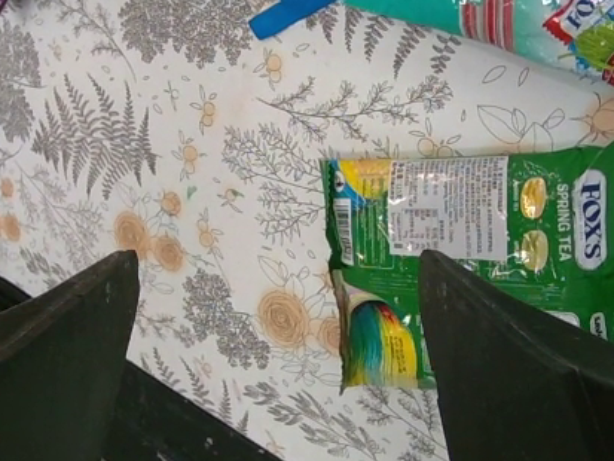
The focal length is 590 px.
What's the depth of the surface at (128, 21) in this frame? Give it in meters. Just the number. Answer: 0.397
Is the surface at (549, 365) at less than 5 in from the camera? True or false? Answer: true
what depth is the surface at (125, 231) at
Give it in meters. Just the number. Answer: 0.455
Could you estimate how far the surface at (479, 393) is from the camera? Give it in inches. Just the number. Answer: 4.2
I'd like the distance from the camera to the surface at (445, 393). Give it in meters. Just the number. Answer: 0.129
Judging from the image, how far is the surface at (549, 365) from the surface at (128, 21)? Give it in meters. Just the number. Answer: 0.391
